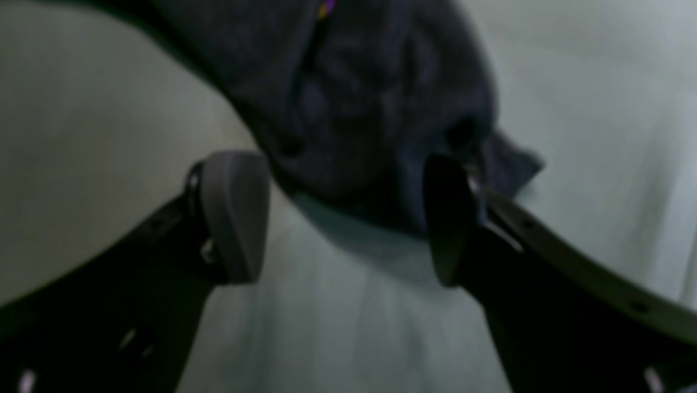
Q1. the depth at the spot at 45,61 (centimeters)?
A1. 17.5

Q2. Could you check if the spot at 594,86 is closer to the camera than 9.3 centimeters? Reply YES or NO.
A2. NO

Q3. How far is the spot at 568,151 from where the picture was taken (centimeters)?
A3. 19.7

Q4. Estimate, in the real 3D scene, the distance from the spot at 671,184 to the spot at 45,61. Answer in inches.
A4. 15.2

